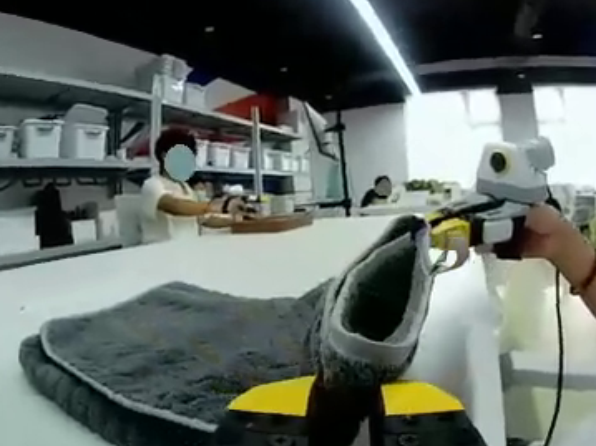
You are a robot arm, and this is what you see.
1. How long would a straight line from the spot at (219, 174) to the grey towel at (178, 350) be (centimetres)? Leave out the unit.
359.5
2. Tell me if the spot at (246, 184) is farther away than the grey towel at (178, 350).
Yes.
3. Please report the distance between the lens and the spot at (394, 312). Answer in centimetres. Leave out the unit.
12.1
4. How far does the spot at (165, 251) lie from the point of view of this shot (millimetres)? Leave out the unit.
1050
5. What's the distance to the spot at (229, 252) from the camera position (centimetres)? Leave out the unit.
93.3
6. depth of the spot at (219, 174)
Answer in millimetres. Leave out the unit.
3705
